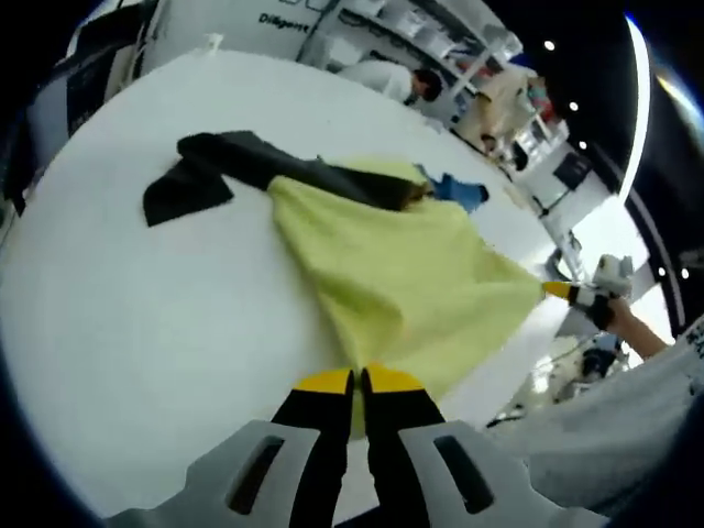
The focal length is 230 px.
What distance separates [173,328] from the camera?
120 mm

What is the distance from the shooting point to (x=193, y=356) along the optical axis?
11.8 cm

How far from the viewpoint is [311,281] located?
7.65 inches

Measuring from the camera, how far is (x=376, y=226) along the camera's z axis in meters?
0.247

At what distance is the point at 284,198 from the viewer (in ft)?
0.744

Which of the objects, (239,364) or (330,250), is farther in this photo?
(330,250)

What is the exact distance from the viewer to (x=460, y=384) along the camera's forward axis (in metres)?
0.208

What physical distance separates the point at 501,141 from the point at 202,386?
1821mm

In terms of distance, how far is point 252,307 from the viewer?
15.9cm

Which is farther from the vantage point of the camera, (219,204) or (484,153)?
(484,153)

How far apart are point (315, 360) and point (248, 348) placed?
1.95 inches

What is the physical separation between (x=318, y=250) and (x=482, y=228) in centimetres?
42.8

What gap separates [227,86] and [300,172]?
37.0cm

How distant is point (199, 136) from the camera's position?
200 mm

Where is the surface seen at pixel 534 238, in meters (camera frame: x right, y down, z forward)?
(0.794, -0.125, 0.833)

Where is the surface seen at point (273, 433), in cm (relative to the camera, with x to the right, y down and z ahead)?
(-2.6, 5.1, 5.4)

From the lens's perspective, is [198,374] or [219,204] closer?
[198,374]
